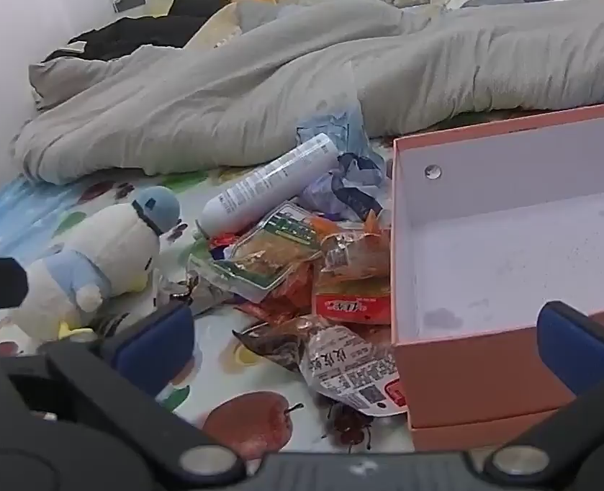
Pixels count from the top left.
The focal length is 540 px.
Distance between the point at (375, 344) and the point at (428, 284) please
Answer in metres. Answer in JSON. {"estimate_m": 0.097}
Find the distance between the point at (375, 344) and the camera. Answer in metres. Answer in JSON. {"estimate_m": 0.499}
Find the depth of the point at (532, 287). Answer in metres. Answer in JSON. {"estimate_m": 0.492}
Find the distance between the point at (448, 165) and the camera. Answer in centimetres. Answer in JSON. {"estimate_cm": 59.9}
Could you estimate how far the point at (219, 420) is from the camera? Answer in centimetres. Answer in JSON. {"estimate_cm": 46.2}
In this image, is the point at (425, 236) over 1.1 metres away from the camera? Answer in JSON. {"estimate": false}
